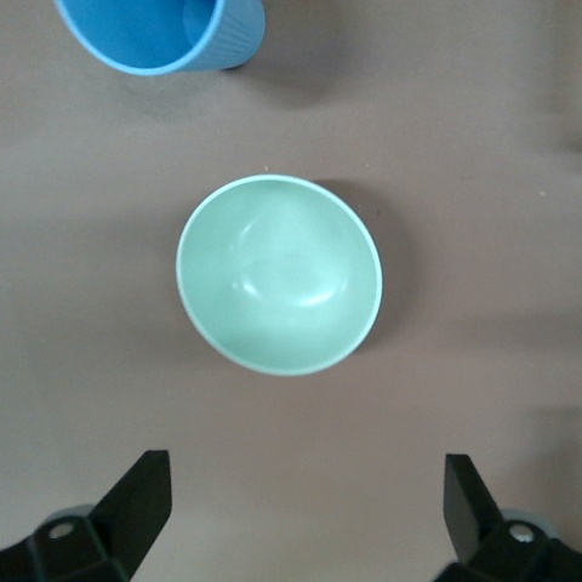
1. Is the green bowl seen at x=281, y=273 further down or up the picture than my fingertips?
up
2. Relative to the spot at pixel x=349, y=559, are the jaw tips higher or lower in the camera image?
higher
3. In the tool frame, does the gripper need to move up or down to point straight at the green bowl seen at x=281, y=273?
up
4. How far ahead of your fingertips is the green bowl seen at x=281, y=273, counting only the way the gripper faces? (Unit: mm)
about 199 mm
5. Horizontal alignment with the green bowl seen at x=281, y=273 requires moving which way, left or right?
left
